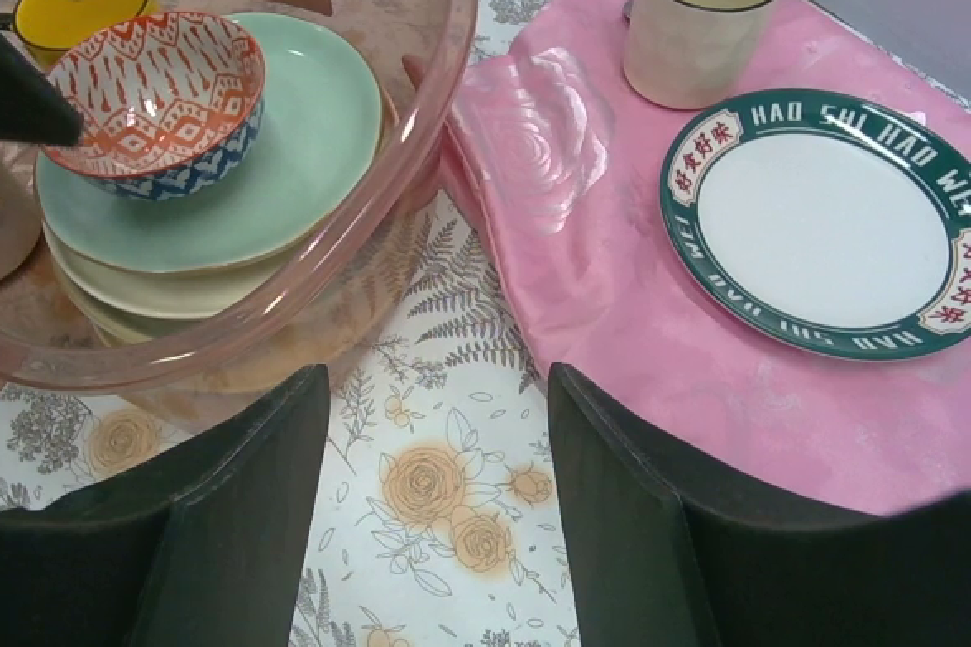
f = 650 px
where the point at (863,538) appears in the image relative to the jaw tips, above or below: Below
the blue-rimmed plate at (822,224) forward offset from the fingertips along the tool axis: 21 centimeters
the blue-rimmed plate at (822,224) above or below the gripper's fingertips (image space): Above
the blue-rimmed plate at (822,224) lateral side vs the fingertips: Right
